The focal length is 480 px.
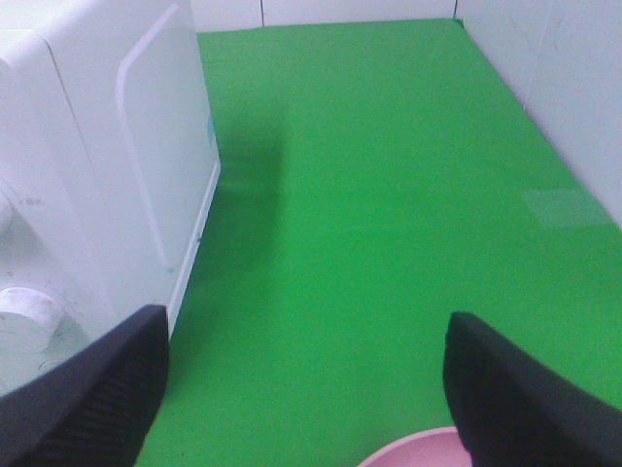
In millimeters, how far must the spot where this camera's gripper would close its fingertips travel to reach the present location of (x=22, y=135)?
165

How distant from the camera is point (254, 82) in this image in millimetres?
786

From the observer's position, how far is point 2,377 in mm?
308

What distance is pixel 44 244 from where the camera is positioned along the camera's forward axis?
24.3cm

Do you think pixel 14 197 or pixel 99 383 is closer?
pixel 99 383

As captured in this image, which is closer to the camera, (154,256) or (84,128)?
(84,128)

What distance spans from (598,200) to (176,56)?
1.437ft

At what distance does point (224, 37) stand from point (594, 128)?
0.699 metres

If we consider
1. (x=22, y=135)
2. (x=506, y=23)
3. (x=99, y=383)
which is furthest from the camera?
(x=506, y=23)

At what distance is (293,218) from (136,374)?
0.414 meters

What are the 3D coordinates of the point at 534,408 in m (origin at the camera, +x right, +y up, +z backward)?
(0.038, -0.033, -0.083)

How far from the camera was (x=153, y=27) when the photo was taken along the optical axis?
1.103 feet

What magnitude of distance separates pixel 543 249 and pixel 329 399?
0.262m

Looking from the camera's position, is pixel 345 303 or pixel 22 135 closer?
pixel 22 135

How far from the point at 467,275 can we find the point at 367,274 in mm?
90

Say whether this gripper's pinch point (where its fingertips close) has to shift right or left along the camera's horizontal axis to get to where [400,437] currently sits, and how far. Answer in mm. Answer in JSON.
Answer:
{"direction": "right", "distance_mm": 59}

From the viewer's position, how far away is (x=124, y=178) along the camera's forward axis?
28.7 centimetres

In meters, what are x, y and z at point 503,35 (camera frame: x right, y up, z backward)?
(0.284, 0.266, -0.725)

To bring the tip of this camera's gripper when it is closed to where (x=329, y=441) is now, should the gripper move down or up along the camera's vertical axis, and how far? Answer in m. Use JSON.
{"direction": "down", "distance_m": 0.117}

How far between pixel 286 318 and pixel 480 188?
0.916 feet

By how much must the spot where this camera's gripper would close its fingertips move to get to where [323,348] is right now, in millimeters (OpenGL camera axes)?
(9, -72, -258)

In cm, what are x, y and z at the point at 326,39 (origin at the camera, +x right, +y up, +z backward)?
(2.8, 33.8, -93.7)

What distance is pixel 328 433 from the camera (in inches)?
12.78

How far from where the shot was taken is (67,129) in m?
0.227

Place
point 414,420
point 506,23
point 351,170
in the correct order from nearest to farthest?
point 414,420
point 351,170
point 506,23

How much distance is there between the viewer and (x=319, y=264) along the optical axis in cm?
45.4

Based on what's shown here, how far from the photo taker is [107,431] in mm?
83
